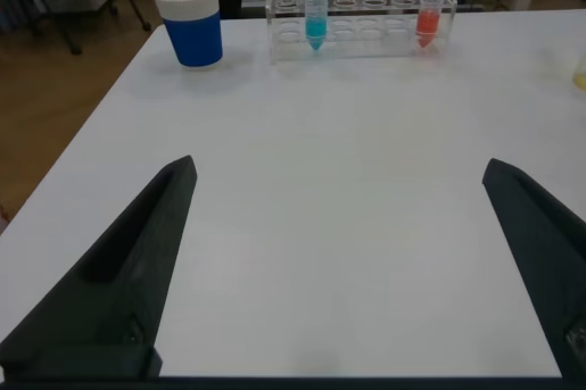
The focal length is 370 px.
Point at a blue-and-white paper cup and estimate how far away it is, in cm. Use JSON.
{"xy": [197, 49], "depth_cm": 45.9}
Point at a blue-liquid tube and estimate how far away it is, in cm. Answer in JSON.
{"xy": [315, 21], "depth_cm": 46.7}
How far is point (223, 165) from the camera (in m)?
0.345
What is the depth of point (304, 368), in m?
0.213
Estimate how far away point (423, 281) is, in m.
0.253
